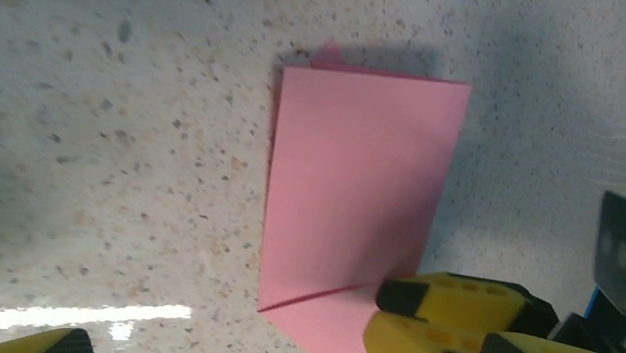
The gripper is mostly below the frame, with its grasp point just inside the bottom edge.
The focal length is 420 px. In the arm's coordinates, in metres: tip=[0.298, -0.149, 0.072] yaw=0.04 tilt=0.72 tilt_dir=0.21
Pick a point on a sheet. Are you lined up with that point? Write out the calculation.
Sheet: at (360, 186)
Going straight down, the gripper lands at: (161, 249)
Error right in the picture: about 0.089 m
Error up in the picture: about 0.003 m
Picture right, in the arm's axes = (cos(yaw), sin(yaw)) = (cos(0.04), sin(0.04)) = (0.999, 0.040)
Picture up, in the arm's axes = (-sin(yaw), cos(yaw)) = (-0.040, 0.999)
Move = error right * picture right + error up * picture up = 0.089 * (0.999, 0.040) + 0.003 * (-0.040, 0.999) = (0.089, 0.007) m
Goal = tip + move = (0.298, -0.149) + (0.089, 0.007) = (0.387, -0.142) m
Distance to move = sqrt(0.089^2 + 0.007^2) = 0.089 m
Lined up (within 0.02 m)? 0.089 >= 0.02, so no
